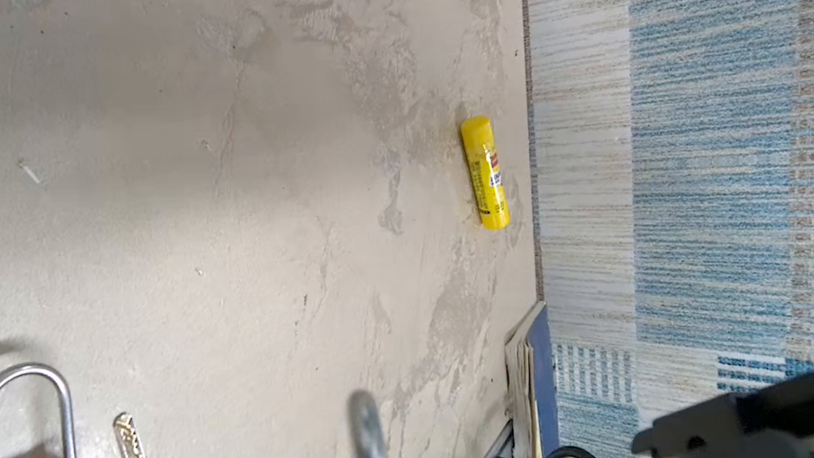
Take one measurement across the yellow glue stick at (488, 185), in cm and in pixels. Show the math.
Real size ≈ 10.1 cm
Opposite edges: (473, 117), (498, 230)
Apparent size = sqrt((498 - 473)^2 + (230 - 117)^2) = 116 px
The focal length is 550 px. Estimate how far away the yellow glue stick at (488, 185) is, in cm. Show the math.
Depth = focal length * real size / apparent size = 550 * 10.1 / 116 = 47.9 cm
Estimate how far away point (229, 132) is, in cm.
26.3
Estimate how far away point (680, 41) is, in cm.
58.7
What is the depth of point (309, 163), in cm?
31.3
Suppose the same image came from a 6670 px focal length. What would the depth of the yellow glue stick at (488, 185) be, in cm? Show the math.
Depth = focal length * real size / apparent size = 6670 * 10.1 / 116 = 580.8 cm
